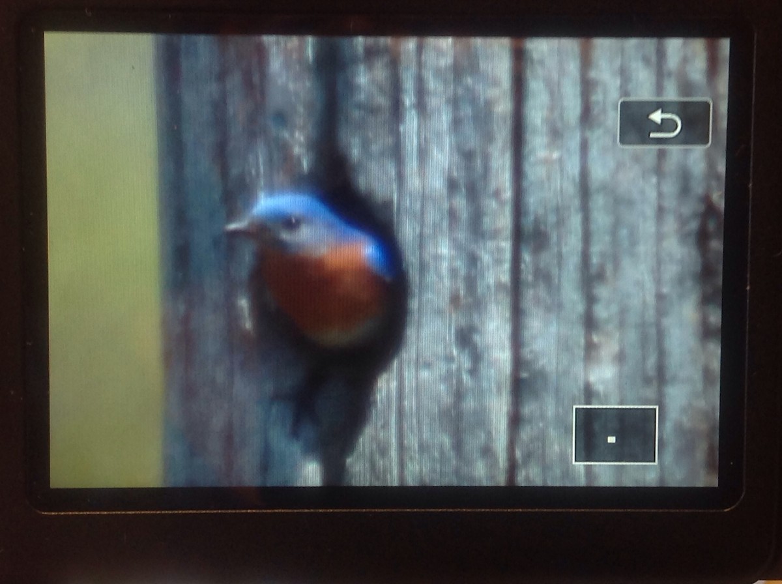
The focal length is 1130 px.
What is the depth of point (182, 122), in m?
0.10
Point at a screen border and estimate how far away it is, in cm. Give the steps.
Pixel: (386, 497)
Opposite edges: (25, 267), (742, 284)
Size in pixels = sqrt((742 - 25)**2 + (284 - 267)**2) = 717 px
True size ~ 6.7 cm
Distance = focal length * true size / size in pixels = 1130 * 6.7 / 717 = 10.6 cm
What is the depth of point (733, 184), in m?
0.11
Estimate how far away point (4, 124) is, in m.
0.10
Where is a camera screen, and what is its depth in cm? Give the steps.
Pixel: (386, 261)
Opposite edges: (47, 261), (723, 265)
Size in pixels = sqrt((723 - 47)**2 + (265 - 261)**2) = 676 px
True size ~ 6.3 cm
Distance = focal length * true size / size in pixels = 1130 * 6.3 / 676 = 10.5 cm
